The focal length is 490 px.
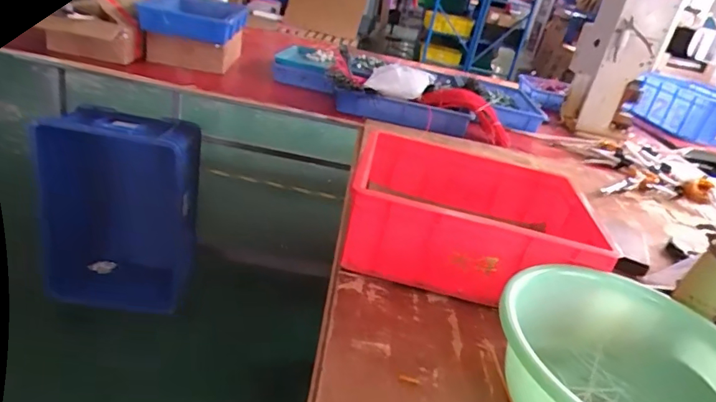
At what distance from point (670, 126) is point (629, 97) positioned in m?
0.499

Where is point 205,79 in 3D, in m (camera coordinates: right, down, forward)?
(-0.438, -0.347, 1.410)

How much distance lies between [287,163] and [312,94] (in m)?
1.057

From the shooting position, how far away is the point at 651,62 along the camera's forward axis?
1.607 metres

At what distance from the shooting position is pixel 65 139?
1270 millimetres

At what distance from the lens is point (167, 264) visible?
1.627 meters

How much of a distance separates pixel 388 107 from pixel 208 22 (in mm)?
524

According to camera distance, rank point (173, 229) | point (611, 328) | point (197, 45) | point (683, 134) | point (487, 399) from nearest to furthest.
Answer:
point (487, 399), point (611, 328), point (197, 45), point (173, 229), point (683, 134)

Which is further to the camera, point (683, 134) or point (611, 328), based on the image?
point (683, 134)

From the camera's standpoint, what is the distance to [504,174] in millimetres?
906

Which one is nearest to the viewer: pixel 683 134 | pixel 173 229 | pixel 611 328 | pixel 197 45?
pixel 611 328

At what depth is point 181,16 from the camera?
1273mm

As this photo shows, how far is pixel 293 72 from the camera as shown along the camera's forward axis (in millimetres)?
1522

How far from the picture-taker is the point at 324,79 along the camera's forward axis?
4.924ft

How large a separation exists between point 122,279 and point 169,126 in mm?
568

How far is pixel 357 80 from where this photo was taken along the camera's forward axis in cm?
153.8

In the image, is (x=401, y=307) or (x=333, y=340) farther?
(x=401, y=307)

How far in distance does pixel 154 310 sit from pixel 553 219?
127.4cm

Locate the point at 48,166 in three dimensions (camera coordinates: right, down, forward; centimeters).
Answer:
(-84.7, -9.4, 134.7)

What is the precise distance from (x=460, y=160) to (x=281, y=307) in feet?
3.300

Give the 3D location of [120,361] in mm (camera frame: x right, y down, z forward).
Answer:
(-726, 492, 1505)

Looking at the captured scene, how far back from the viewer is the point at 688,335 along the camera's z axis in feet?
2.055

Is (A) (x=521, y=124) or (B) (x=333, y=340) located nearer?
(B) (x=333, y=340)
